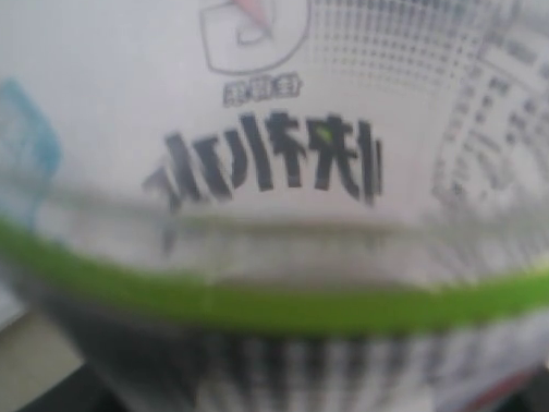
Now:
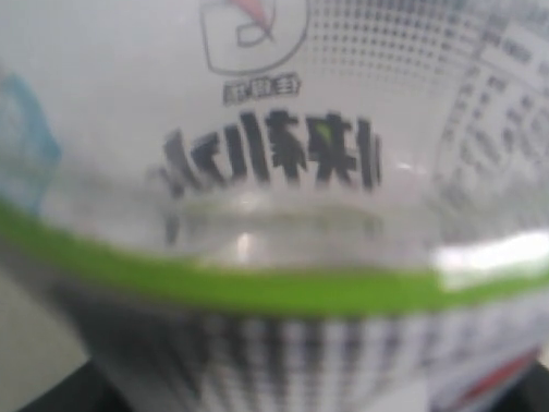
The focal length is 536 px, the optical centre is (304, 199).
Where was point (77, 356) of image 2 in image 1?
out of view
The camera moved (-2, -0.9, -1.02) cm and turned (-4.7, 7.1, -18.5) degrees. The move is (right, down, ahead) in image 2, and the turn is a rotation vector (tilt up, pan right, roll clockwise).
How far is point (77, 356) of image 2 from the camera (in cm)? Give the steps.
Same point in image 1: out of view, so can't triangulate
Estimated depth ≈ 16.5 cm
